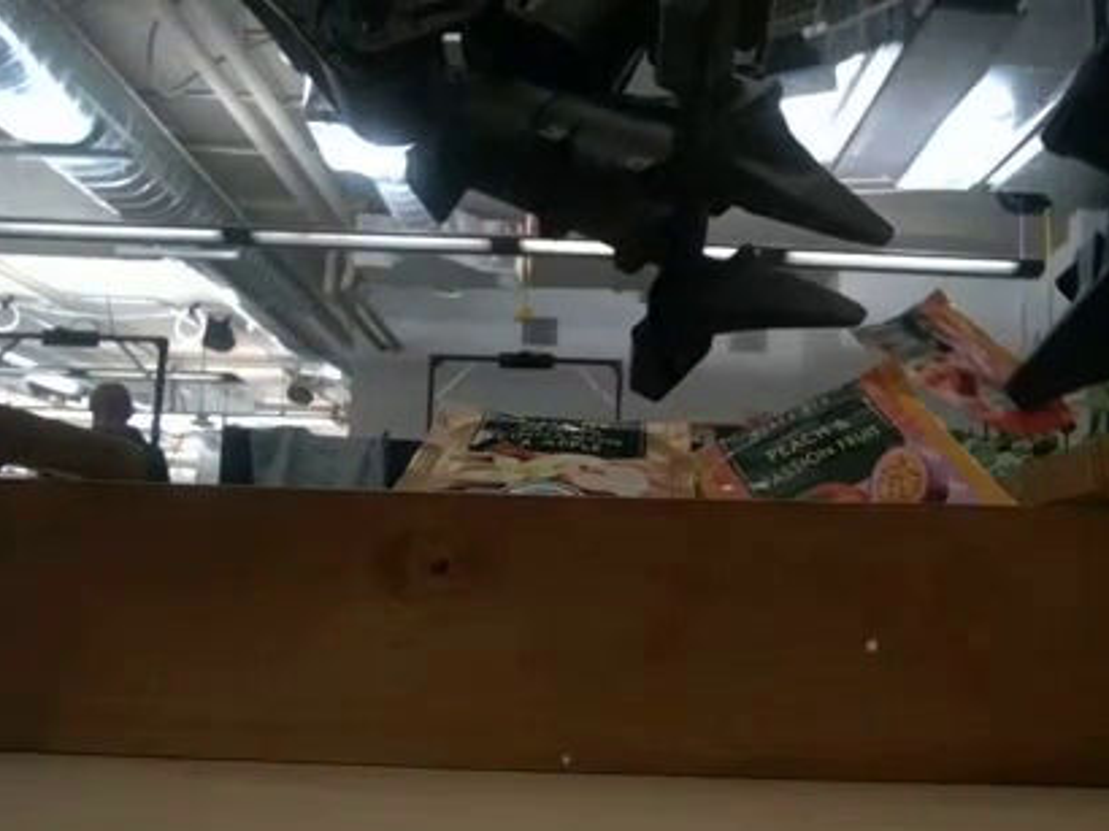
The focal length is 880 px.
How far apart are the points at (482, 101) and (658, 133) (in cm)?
8.4
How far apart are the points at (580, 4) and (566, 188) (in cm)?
9.0
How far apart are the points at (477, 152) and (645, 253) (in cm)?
8.9
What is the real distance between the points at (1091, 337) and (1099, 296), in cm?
1.5
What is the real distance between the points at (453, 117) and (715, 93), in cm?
12.8
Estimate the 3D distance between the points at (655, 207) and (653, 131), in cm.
3.1
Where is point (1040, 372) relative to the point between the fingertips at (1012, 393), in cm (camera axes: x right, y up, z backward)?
0.6, 0.7, 0.8
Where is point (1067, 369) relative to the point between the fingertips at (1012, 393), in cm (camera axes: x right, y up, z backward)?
1.5, 0.8, 1.2
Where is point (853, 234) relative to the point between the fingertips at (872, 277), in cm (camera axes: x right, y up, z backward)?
-1.2, 1.3, 1.5
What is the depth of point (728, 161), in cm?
32.7
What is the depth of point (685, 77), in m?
0.312
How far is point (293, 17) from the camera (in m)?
0.383
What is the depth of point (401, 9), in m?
0.379
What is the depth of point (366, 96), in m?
0.394
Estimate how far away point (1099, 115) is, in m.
0.335
